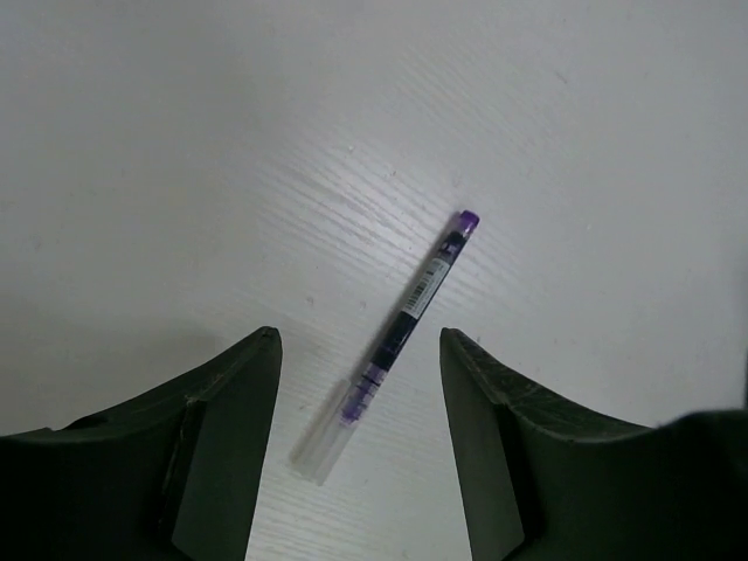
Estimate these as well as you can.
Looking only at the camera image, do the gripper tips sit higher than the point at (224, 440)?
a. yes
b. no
a.
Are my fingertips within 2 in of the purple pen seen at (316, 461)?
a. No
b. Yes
a.
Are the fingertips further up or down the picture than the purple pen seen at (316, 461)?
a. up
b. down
a.
